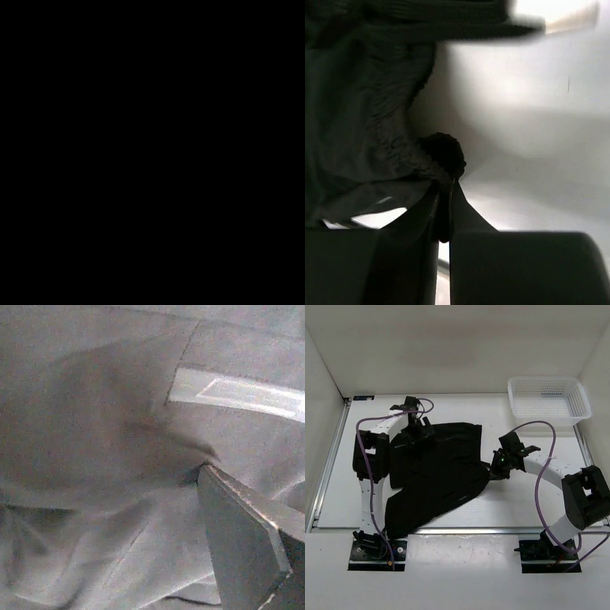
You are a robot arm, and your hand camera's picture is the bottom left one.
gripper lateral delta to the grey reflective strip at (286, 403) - right: 7.4 cm
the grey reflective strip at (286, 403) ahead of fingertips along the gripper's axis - 1.7 cm
